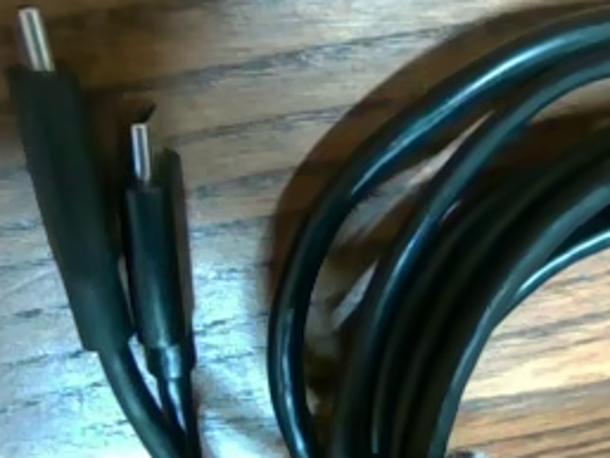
Depth of point <126, 350> from the viewer? Round it.
=> 10 cm.
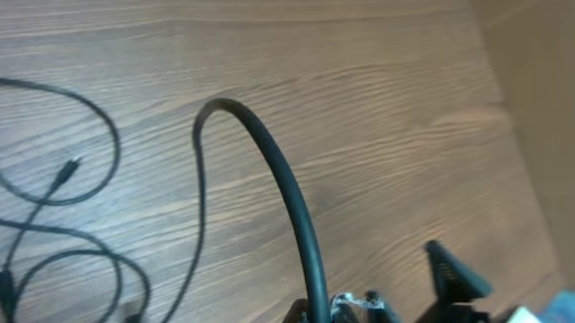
Depth of point <445, 252> from the viewer? Round it.
=> 43 cm.
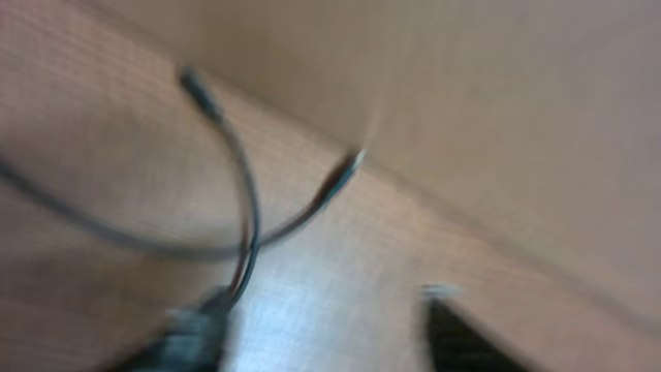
Depth of point <517, 87> from the viewer? Round it.
=> 17 cm.
